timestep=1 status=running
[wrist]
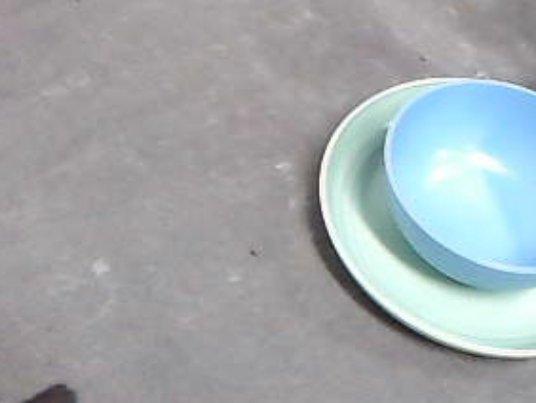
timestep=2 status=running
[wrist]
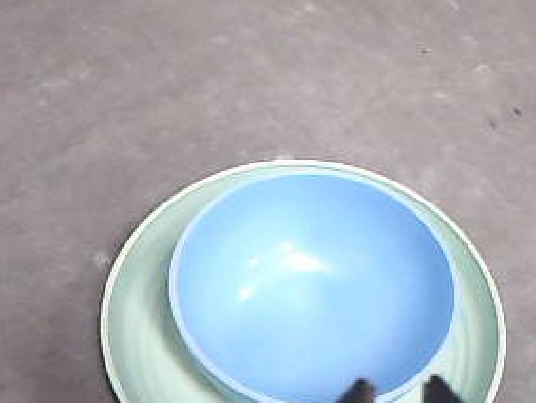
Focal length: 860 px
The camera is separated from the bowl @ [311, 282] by 47cm.
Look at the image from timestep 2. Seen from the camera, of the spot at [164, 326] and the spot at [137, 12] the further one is the spot at [137, 12].
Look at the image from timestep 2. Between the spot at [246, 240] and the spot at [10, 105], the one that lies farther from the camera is the spot at [10, 105].
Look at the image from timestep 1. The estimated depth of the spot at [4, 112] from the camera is 54cm.
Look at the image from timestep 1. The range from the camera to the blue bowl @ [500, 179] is 52cm.
